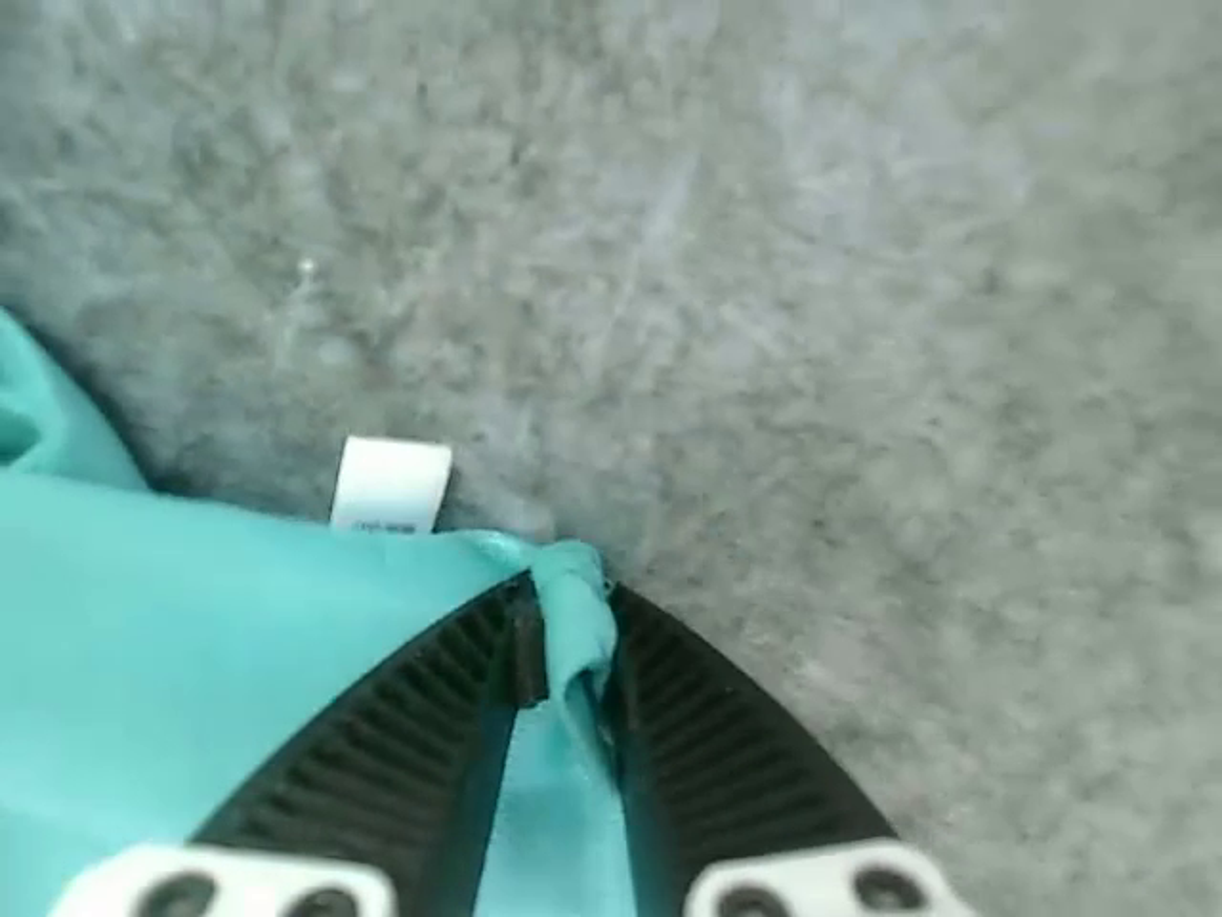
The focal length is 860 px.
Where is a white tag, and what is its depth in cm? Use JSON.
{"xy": [390, 482], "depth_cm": 11.7}
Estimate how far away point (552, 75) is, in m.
0.090
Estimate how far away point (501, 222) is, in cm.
9.9
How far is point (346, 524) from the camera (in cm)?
11.9
